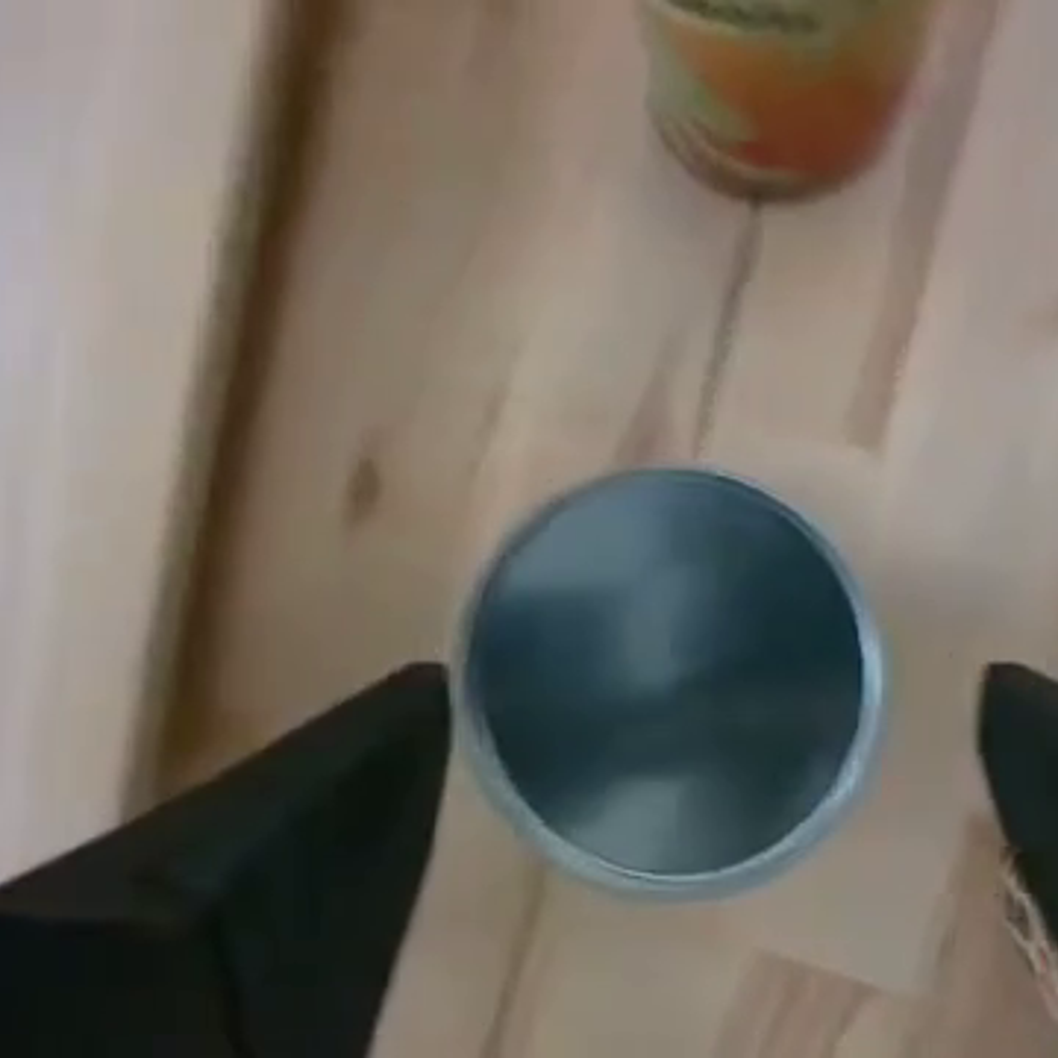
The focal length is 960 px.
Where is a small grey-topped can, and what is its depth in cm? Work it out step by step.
Location: (665, 636)
Opposite edges: (667, 471), (667, 897)
Size in the image = 897 - 471 = 426 px
Actual size ≈ 6.3 cm
Depth = focal length × actual size / size in the image = 960 × 6.3 / 426 = 14.2 cm
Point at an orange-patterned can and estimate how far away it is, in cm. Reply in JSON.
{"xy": [777, 72], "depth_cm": 16.6}
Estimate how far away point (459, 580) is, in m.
0.25
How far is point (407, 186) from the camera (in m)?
0.25
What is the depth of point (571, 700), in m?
0.14
